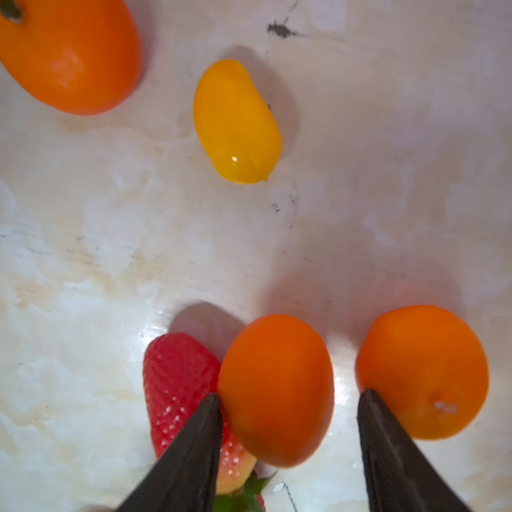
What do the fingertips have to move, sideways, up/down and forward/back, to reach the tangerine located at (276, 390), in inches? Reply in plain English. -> Looks like 0.2 inches left, 0.6 inches up and 0.1 inches back.
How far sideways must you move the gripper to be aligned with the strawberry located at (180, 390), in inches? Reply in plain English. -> Should be 1.6 inches left.
